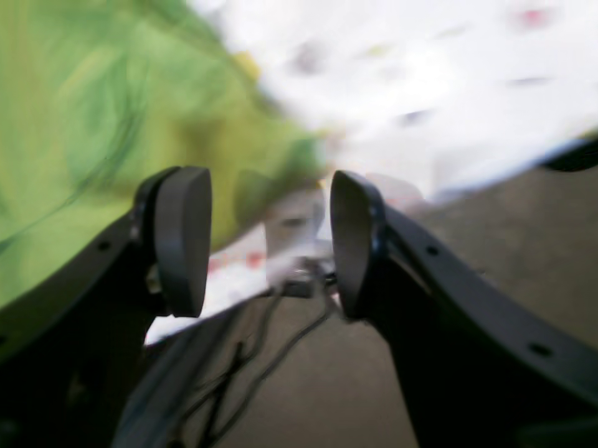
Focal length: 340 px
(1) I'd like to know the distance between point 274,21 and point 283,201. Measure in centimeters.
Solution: 7.1
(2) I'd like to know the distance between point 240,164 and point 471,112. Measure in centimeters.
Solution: 8.8
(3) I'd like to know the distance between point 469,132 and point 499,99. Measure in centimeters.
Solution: 1.4
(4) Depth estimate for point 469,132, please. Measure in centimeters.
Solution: 13.3
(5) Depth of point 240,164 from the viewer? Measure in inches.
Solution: 5.3
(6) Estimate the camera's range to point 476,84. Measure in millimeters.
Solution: 127
